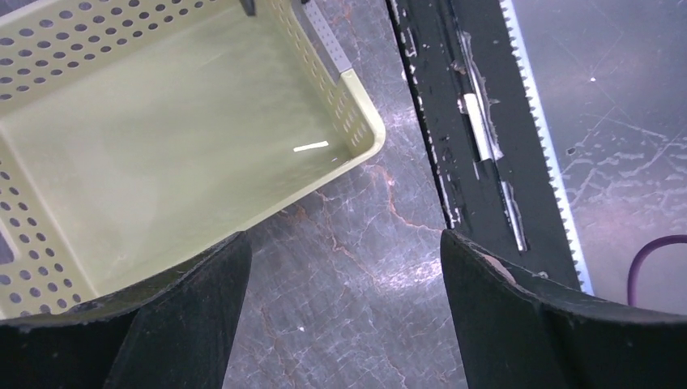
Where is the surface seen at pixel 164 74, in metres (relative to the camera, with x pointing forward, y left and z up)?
(0.329, 0.175, 0.115)

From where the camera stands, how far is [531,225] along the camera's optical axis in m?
0.350

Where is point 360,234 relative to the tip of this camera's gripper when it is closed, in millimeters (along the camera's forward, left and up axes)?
(187, -13, -19)

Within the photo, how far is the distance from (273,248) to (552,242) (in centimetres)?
27.6

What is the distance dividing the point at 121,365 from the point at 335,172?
0.649ft

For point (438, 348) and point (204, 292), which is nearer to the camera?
point (204, 292)

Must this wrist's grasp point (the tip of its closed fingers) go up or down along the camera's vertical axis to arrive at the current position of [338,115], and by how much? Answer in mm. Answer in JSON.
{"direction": "up", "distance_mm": 94}

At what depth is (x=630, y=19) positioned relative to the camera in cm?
37.8

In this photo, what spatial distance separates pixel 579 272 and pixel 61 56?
0.511 m

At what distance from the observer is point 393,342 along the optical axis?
0.332 meters

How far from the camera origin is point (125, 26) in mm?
300

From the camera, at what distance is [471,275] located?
112mm

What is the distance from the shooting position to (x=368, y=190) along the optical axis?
34.0cm

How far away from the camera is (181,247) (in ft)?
1.048

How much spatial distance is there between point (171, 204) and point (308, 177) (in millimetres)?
128

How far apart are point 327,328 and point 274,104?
0.719 ft

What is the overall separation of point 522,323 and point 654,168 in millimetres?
408

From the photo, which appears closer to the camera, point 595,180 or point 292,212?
point 292,212

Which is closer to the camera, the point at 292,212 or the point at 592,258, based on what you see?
the point at 292,212

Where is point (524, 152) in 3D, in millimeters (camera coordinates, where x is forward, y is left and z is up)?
(355, -179, 44)

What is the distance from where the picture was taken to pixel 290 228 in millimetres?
331

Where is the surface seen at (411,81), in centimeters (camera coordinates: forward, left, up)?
(35.4, -6.3, 11.6)

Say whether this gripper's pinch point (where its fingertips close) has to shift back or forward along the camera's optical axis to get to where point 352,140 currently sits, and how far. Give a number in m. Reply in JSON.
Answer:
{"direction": "forward", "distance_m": 0.178}

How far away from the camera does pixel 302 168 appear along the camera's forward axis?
1.099 ft

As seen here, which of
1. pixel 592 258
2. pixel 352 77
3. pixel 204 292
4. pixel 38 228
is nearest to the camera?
pixel 204 292

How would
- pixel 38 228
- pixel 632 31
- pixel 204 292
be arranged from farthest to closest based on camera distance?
pixel 632 31 → pixel 38 228 → pixel 204 292

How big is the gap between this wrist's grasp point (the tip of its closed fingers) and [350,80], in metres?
0.152
